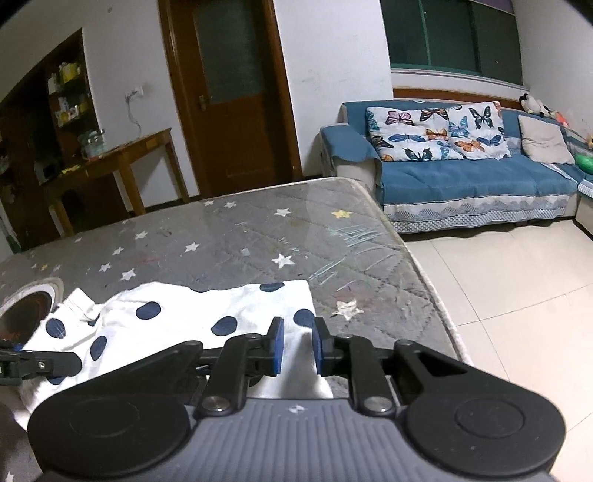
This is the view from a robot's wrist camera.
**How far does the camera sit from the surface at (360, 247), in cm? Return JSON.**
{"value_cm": 28.8}

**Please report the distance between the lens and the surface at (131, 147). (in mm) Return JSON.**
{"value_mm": 1306}

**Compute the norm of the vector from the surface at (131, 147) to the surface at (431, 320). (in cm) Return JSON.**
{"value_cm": 169.3}

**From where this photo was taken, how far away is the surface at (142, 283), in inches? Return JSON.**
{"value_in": 11.6}

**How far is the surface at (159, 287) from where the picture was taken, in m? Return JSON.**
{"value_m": 0.217}

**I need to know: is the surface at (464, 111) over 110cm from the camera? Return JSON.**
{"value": true}

